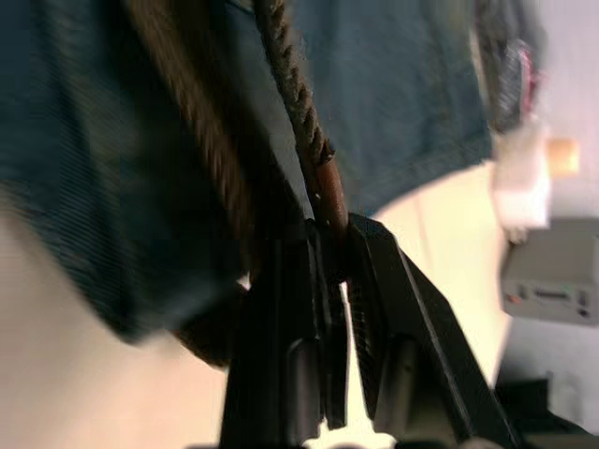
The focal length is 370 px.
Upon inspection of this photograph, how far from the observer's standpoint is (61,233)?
9.9 centimetres

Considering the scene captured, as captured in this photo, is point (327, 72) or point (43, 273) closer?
point (43, 273)

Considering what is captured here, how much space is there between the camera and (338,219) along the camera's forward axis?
88 millimetres

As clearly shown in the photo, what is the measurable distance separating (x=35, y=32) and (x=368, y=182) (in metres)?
0.175

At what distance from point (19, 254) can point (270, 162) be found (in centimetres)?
7.2

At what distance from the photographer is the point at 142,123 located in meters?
0.110

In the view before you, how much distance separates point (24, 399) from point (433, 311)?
0.352ft

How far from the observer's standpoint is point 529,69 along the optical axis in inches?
17.50

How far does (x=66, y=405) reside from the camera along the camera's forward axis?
4.10 inches

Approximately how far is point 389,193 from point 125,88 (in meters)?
0.177

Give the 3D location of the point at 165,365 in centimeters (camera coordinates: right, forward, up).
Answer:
(-4.5, 12.3, -4.9)

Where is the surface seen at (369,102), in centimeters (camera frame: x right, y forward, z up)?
(4.3, 22.9, 7.4)

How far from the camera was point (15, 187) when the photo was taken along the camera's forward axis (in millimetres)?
92

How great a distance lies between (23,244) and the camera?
9.6cm

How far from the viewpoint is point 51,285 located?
0.332 feet

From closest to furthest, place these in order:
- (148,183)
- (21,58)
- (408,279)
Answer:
(408,279) < (21,58) < (148,183)

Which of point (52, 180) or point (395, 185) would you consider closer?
point (52, 180)

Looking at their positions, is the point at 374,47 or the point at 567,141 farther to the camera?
the point at 567,141

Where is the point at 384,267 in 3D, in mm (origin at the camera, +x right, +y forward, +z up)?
(16, 71, -9)

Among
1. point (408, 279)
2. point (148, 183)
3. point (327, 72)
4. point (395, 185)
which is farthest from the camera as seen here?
point (395, 185)

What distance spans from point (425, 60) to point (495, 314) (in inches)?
14.77

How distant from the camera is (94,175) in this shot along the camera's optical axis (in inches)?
4.05

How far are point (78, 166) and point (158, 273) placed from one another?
0.038 m
